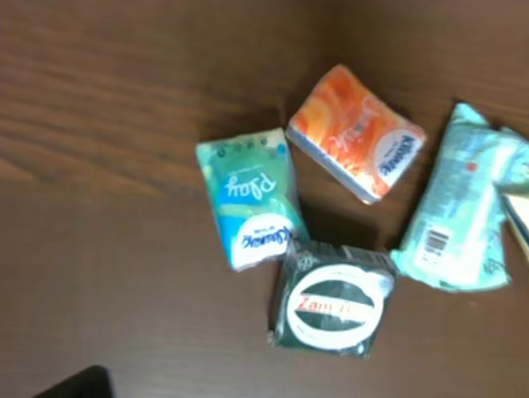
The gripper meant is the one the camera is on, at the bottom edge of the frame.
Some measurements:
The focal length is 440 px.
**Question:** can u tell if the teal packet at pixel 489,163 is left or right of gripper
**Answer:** Right.

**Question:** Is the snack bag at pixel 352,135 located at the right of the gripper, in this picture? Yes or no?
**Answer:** Yes.

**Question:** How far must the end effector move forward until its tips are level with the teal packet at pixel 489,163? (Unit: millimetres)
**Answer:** Roughly 197 millimetres.

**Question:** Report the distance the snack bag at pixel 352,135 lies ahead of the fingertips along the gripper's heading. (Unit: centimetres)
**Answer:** Roughly 19.2 centimetres.

